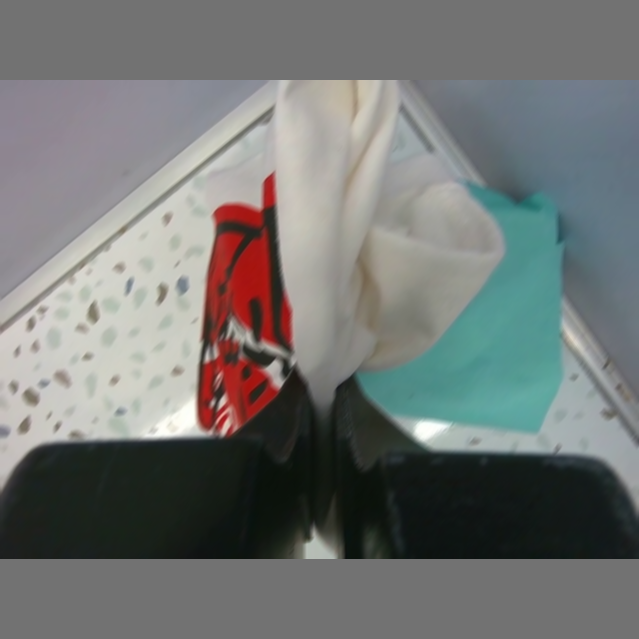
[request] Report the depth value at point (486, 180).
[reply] 35.0 cm.
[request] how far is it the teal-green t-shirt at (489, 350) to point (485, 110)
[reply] 18.8 cm.
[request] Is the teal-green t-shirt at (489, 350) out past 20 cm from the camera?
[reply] Yep.
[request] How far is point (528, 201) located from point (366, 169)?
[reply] 25.8 cm.
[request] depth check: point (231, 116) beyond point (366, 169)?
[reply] Yep.
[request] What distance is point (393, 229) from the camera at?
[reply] 12.9 cm.
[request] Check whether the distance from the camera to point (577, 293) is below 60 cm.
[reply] Yep.
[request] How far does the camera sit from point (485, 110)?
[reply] 30.1 cm.
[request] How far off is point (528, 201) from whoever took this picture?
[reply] 31.7 cm.
